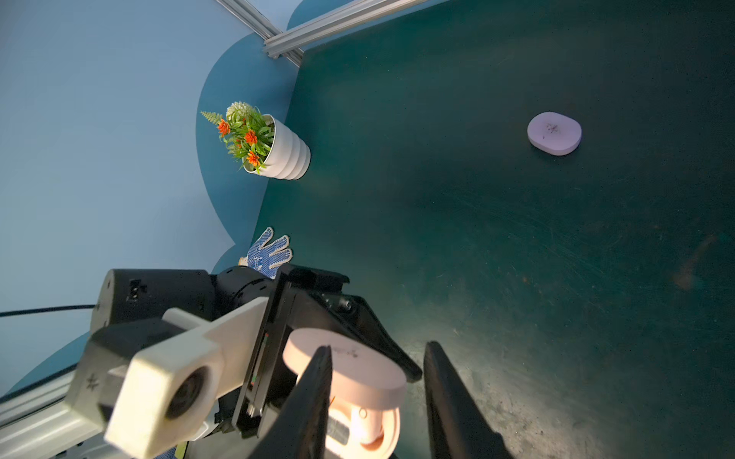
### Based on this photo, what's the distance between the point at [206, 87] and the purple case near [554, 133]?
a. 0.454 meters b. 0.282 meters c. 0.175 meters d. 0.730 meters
d

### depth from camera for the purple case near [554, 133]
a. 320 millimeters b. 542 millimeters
a

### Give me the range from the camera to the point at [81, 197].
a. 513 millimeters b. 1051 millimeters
a

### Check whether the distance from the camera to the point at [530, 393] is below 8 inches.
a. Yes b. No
b

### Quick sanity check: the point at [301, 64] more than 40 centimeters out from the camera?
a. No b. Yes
b

